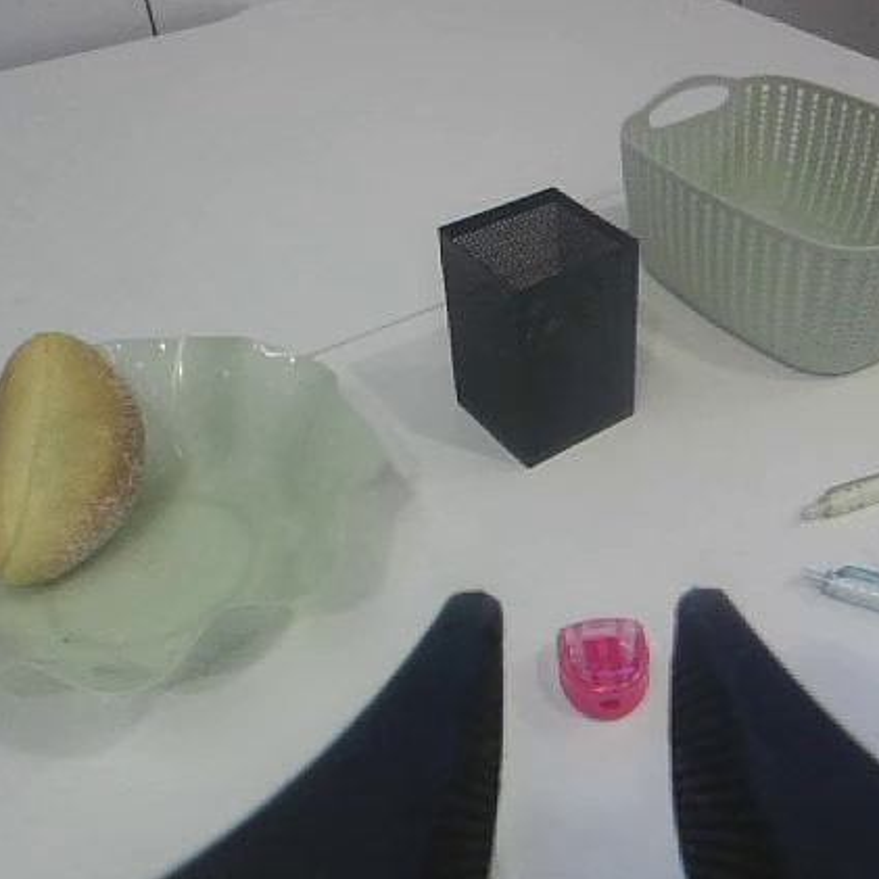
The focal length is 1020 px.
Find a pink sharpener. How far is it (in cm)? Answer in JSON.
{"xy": [604, 667], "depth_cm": 40.9}
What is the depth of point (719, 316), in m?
0.61
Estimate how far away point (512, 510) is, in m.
0.50
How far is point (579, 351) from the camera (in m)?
0.50
